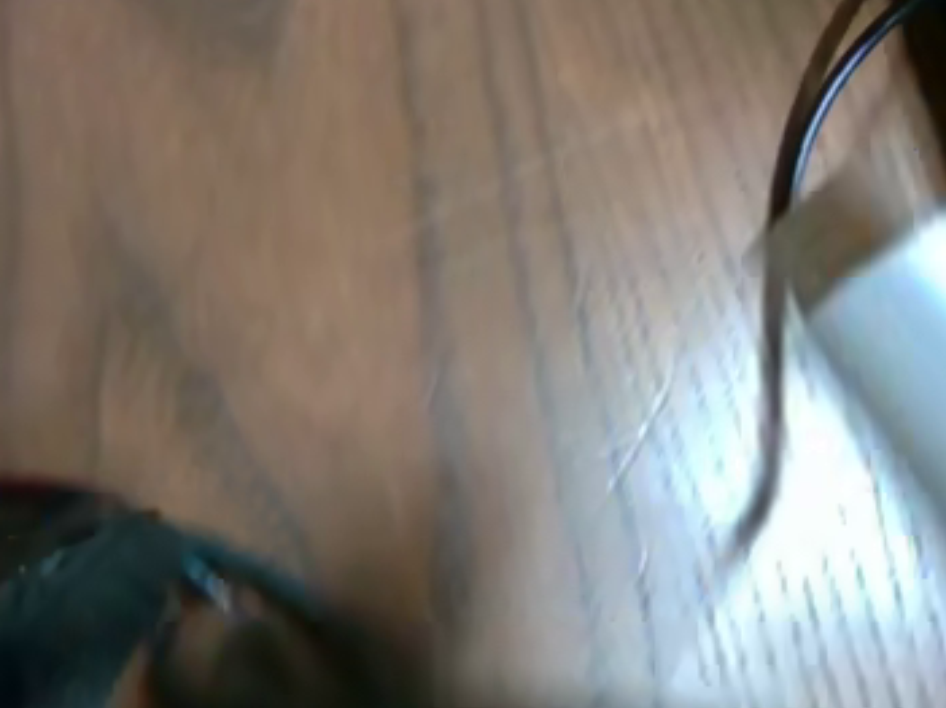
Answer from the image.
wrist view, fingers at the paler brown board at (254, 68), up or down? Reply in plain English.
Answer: Up, in the image.
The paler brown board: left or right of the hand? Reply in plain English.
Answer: Looks like left.
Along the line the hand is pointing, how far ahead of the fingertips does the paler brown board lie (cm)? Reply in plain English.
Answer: Something like 11.4 cm.
